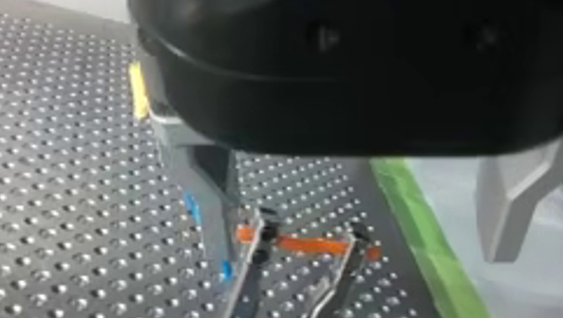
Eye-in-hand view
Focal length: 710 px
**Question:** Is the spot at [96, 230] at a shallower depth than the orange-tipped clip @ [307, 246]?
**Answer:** No.

